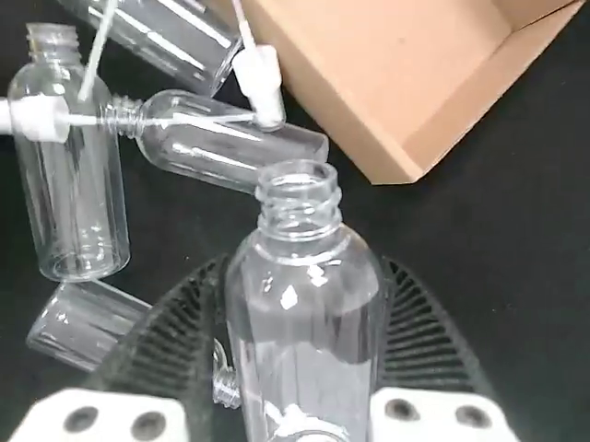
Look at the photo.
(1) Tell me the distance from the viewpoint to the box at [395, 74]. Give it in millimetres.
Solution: 261 mm
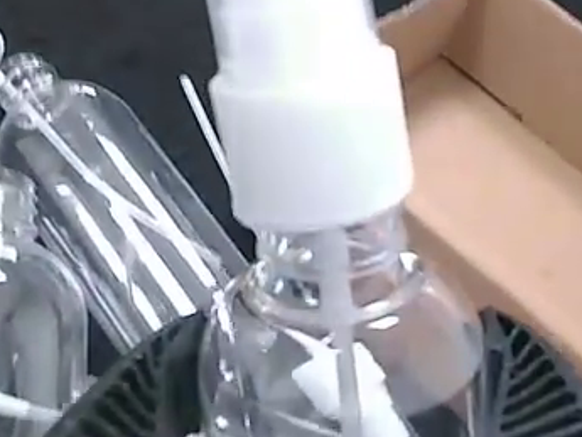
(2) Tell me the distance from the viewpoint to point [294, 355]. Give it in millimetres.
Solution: 100 mm
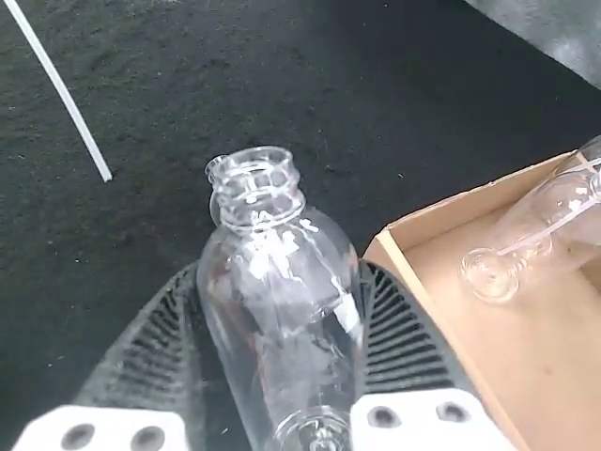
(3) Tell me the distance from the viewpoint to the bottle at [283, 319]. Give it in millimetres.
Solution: 110 mm
